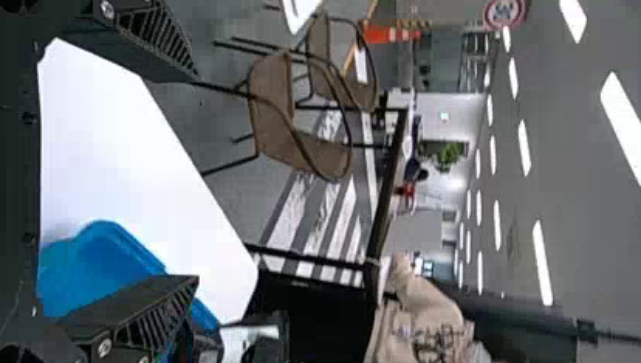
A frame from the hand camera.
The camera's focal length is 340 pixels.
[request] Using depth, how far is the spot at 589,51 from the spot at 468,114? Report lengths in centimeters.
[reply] around 467.8 centimeters
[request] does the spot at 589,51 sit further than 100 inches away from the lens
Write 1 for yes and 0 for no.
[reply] 1
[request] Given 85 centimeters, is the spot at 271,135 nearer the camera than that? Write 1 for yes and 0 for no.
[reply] 0
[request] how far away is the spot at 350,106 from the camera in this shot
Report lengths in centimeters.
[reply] around 199.4 centimeters
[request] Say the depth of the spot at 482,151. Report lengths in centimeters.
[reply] around 829.1 centimeters
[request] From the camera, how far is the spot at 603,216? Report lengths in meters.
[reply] around 3.210 meters
